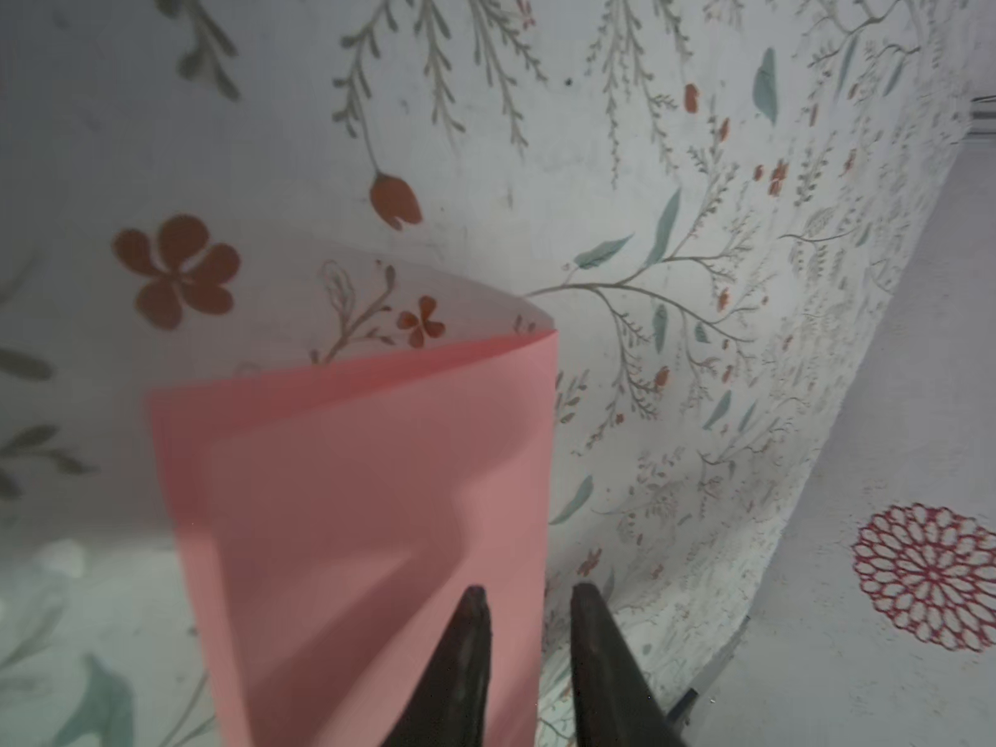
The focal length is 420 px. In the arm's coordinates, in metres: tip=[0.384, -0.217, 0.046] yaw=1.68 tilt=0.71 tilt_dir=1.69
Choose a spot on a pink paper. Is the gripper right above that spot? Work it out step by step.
Pink paper: at (356, 480)
Going straight down, the gripper lands at: (448, 516)
Error right in the picture ≈ -0.022 m
Error up in the picture ≈ 0.022 m
Picture right, in the arm's axes = (cos(yaw), sin(yaw)) = (cos(1.68), sin(1.68)) = (-0.109, 0.994)
Picture up, in the arm's axes = (-sin(yaw), cos(yaw)) = (-0.994, -0.109)
Move = error right · picture right + error up · picture up = -0.022 · (-0.109, 0.994) + 0.022 · (-0.994, -0.109) = (-0.019, -0.024) m
New position = tip + move = (0.384, -0.217) + (-0.019, -0.024) = (0.365, -0.241) m
Length of the move = √((-0.019)² + (-0.024)²) = 0.031 m
Lined up (within 0.02 m)? 0.031 ≥ 0.02, so no
